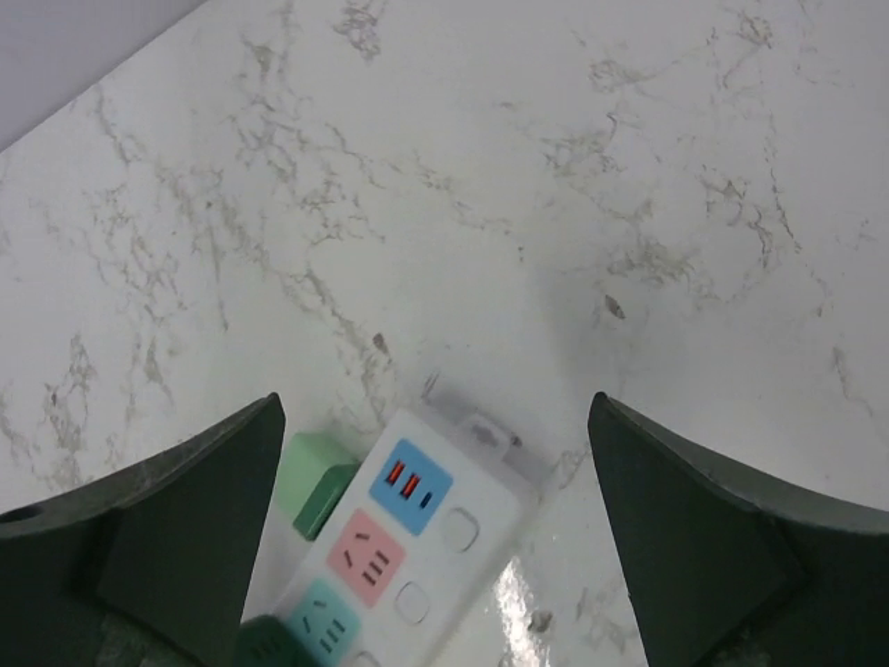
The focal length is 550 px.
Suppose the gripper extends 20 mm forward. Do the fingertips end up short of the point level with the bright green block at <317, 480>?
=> Yes.
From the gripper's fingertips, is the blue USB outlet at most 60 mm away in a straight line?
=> No.
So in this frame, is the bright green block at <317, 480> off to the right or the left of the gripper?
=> Left.
